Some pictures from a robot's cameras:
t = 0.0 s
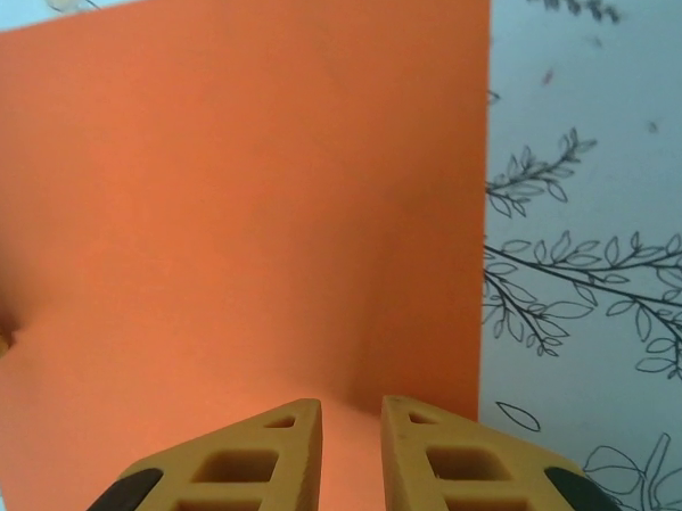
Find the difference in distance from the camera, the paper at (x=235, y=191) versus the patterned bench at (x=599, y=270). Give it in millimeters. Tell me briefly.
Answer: About 27 millimeters further away.
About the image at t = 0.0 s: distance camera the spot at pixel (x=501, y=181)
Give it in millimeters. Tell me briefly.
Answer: Roughly 75 millimeters from the viewpoint.
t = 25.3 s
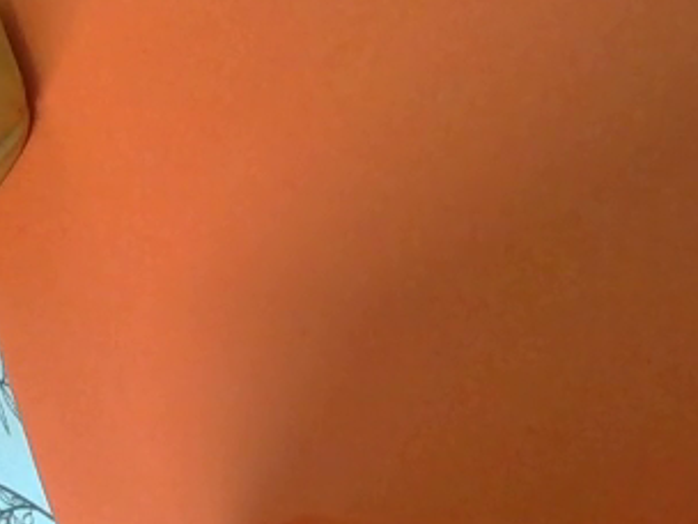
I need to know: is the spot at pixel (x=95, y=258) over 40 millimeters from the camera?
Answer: yep
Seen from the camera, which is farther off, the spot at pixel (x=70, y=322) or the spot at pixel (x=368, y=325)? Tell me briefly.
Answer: That's the spot at pixel (x=70, y=322).
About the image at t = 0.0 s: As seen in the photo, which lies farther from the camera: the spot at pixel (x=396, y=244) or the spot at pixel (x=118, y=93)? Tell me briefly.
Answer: The spot at pixel (x=118, y=93) is further away.
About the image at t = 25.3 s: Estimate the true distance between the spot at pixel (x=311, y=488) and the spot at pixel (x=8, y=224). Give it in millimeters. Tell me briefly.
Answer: That's roughly 49 millimeters.
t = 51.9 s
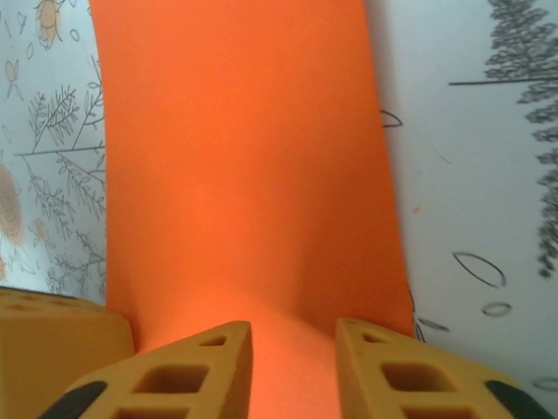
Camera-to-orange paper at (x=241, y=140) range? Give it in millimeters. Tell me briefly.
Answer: Estimated at 101 millimeters.
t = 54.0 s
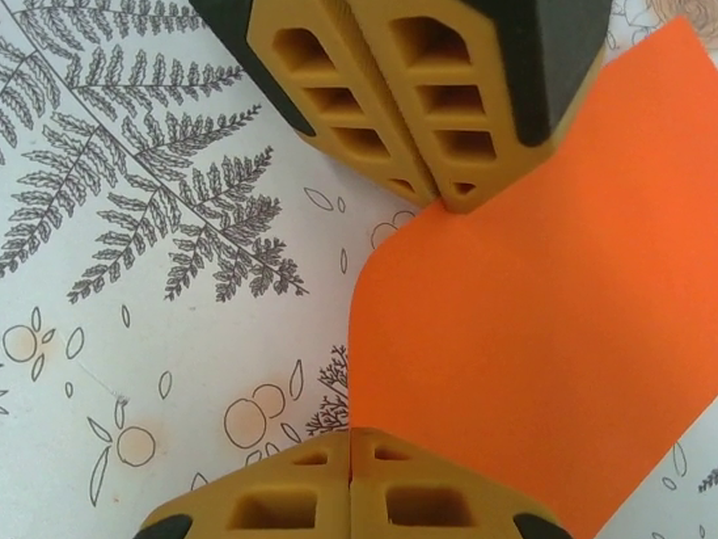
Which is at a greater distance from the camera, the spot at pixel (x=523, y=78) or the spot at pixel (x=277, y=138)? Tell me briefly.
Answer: I'd go with the spot at pixel (x=277, y=138).
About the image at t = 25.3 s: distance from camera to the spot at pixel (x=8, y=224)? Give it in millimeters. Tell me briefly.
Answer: Its depth is about 101 millimeters.
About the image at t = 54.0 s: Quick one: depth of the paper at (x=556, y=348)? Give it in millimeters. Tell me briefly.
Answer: About 141 millimeters.
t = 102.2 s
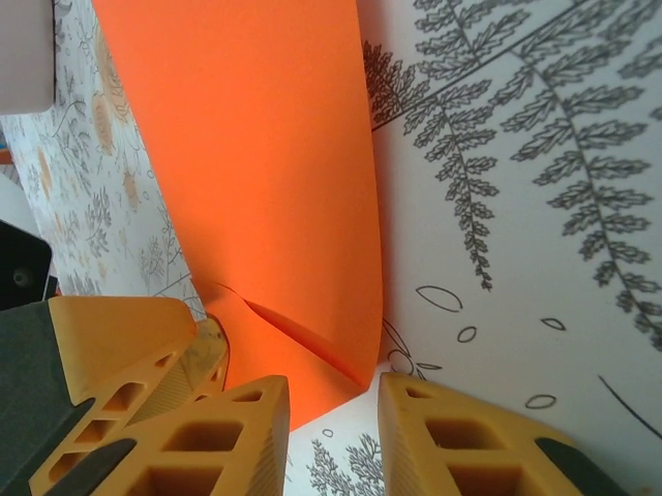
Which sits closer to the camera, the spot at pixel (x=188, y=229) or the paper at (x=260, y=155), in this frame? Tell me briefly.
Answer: The paper at (x=260, y=155) is in front.
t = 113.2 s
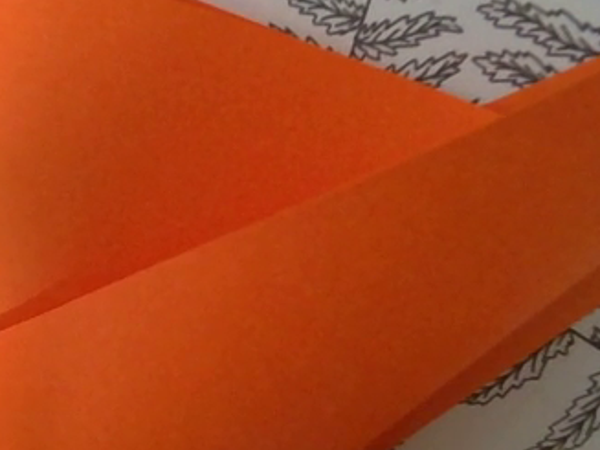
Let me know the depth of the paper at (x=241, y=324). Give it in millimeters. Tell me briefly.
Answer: That's 77 millimeters.
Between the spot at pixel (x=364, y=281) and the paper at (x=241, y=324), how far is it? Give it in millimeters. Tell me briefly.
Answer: Best guess: 14 millimeters.
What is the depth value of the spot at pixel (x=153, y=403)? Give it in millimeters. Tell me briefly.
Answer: 81 millimeters or so.
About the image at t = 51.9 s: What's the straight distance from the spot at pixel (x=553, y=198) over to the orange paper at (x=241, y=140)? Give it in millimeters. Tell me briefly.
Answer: Looks like 69 millimeters.
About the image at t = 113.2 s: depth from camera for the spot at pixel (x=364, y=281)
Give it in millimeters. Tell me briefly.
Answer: Roughly 73 millimeters.
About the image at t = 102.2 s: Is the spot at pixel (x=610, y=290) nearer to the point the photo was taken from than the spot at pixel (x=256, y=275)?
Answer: yep
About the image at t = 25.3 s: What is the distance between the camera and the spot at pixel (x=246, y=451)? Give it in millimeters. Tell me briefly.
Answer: 84 millimeters or so.
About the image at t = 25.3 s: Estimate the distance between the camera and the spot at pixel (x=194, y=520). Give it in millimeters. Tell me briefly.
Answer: That's 92 millimeters.
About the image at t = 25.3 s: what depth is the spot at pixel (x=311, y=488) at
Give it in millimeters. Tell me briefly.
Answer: I'd say 79 millimeters.
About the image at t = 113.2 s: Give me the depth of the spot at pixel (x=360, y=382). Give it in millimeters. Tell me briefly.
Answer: Maybe 76 millimeters.
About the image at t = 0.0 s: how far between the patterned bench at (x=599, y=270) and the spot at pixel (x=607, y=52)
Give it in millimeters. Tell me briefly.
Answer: Looks like 33 millimeters.
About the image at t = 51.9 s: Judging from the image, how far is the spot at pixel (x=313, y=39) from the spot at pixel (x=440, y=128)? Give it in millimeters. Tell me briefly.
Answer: The distance is about 34 millimeters.
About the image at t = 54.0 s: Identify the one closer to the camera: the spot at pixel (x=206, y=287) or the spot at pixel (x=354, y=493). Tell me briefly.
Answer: Looks like the spot at pixel (x=354, y=493).
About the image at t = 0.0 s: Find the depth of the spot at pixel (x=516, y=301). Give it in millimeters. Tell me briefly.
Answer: Close to 79 millimeters.
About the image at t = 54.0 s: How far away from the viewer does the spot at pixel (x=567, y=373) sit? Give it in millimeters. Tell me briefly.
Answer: Close to 141 millimeters.
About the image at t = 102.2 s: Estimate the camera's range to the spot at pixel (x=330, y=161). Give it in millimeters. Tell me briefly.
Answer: About 85 millimeters from the camera.
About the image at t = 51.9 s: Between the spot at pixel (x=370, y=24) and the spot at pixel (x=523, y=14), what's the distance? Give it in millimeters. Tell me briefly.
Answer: About 27 millimeters, straight-line.
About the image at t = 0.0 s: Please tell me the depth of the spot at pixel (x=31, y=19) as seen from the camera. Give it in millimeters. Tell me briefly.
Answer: I'd say 113 millimeters.
